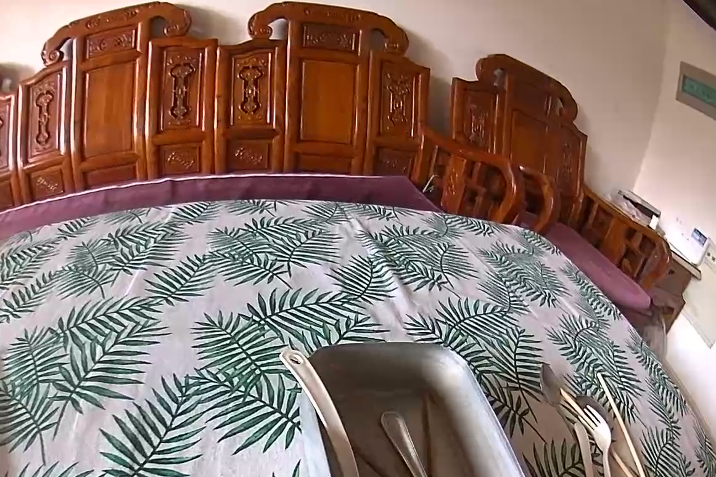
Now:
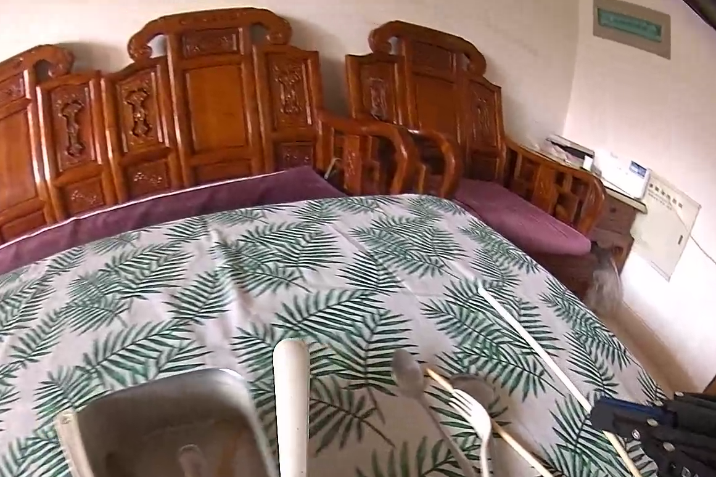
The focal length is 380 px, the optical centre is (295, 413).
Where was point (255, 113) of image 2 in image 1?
[364, 115]
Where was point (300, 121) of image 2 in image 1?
[404, 131]
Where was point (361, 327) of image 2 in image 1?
[507, 339]
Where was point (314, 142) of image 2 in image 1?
[414, 155]
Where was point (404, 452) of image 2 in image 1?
[553, 449]
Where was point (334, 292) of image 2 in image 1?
[479, 303]
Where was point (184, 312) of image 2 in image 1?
[350, 288]
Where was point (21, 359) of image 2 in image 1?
[164, 295]
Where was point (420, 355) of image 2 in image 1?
[553, 372]
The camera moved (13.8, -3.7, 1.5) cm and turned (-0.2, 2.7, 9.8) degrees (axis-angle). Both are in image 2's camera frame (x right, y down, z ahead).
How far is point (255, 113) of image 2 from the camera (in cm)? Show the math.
Same point in image 1: (364, 115)
Lens distortion: too large to triangulate
Depth ~ 93.1 cm
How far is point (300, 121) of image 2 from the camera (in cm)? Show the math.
Same point in image 1: (404, 131)
Lens distortion: too large to triangulate
Depth ~ 98.1 cm
